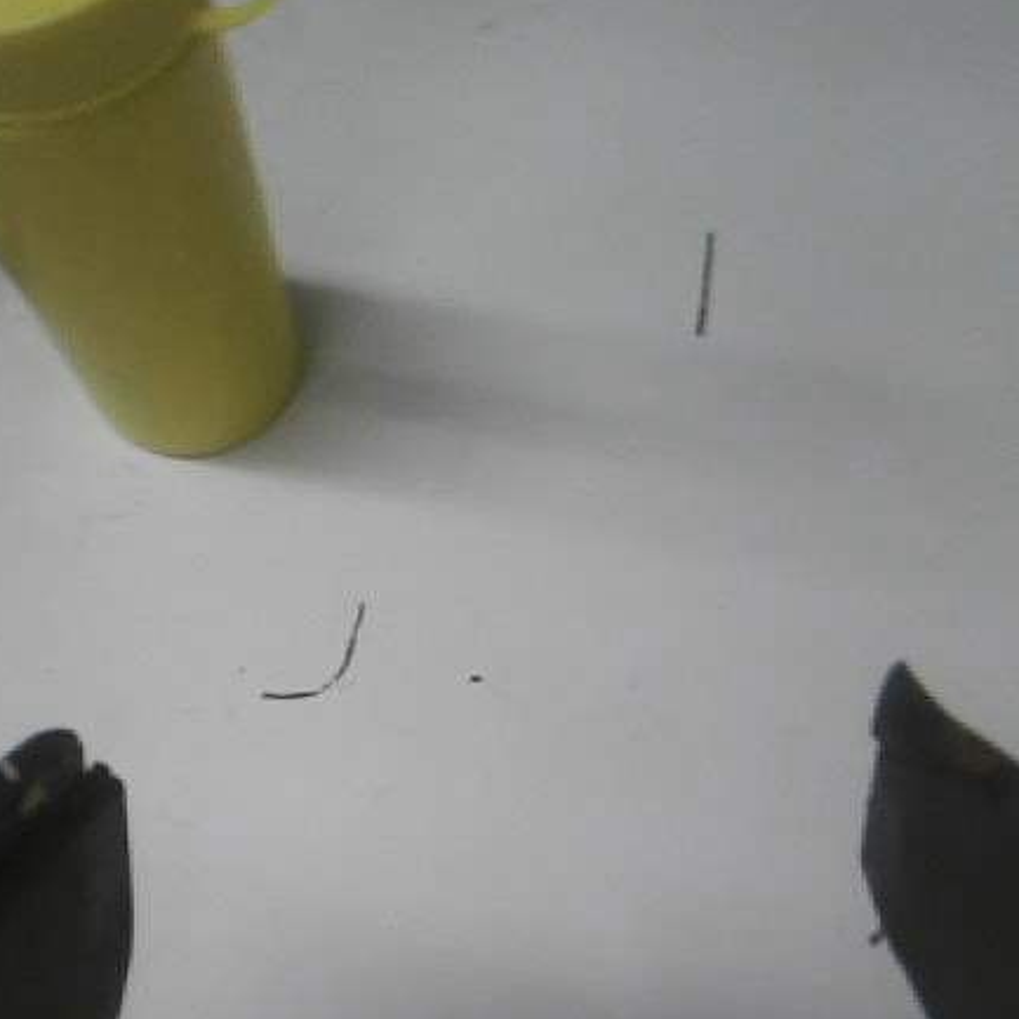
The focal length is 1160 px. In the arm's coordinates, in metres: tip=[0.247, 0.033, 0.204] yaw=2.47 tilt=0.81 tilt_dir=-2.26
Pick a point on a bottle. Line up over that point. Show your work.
Bottle: at (97, 189)
Going straight down, the gripper lands at: (485, 950)
Offset right in the picture ≈ -0.071 m
Offset up in the picture ≈ 0.125 m
Picture right, in the arm's axes = (cos(yaw), sin(yaw)) = (cos(2.47), sin(2.47)) = (-0.783, 0.622)
Picture up, in the arm's axes = (-sin(yaw), cos(yaw)) = (-0.622, -0.783)
Move = offset right × picture right + offset up × picture up = -0.071 × (-0.783, 0.622) + 0.125 × (-0.622, -0.783) = (-0.022, -0.142) m
Goal = tip + move = (0.247, 0.033) + (-0.022, -0.142) = (0.225, -0.109) m
Length of the move = √((-0.022)² + (-0.142)²) = 0.144 m
Lined up to begin with (within 0.02 m)? 0.144 ≥ 0.02, so no
